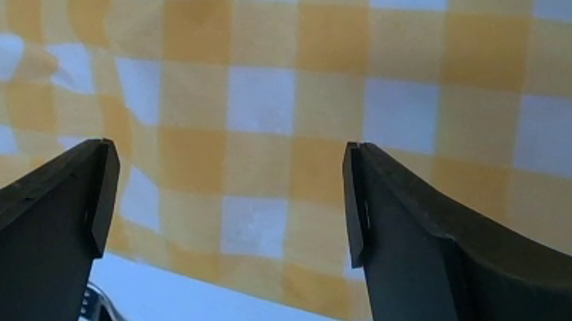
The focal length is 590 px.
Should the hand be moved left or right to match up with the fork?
Left.
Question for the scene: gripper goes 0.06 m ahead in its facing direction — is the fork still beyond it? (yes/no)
No.
